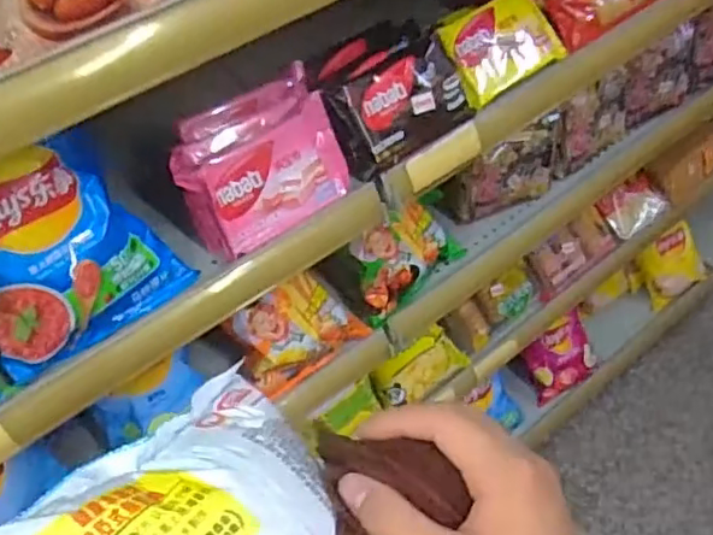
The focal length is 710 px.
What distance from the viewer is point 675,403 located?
1.549 meters

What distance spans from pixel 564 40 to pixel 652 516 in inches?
41.96

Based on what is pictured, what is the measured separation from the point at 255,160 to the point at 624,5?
0.451 m

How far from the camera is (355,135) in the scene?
2.129 feet

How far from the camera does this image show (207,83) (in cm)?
77.6

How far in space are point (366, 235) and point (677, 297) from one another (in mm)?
963

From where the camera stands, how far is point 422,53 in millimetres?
667

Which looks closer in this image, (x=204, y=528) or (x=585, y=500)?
(x=204, y=528)

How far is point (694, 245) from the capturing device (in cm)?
149.0

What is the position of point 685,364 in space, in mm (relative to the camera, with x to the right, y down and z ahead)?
(738, 217, 1580)

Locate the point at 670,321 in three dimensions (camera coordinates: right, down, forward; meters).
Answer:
(0.698, 0.119, 1.570)

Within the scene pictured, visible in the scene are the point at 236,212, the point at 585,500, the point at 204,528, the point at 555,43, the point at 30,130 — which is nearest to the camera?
the point at 204,528

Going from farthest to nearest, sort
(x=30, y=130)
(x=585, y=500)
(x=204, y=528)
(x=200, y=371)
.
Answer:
(x=585, y=500)
(x=200, y=371)
(x=30, y=130)
(x=204, y=528)

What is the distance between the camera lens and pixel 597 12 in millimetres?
762

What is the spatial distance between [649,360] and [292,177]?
123.7 cm

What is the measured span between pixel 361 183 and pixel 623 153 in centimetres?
52.3

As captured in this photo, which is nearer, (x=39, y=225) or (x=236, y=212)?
(x=39, y=225)

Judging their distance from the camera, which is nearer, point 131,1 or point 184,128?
point 131,1

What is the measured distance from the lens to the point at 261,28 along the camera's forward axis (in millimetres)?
463

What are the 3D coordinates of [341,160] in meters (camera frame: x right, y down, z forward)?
(-0.014, -0.098, 0.648)

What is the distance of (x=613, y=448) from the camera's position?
1525 millimetres

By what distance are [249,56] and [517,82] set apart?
29.1 cm

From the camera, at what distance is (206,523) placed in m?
0.257
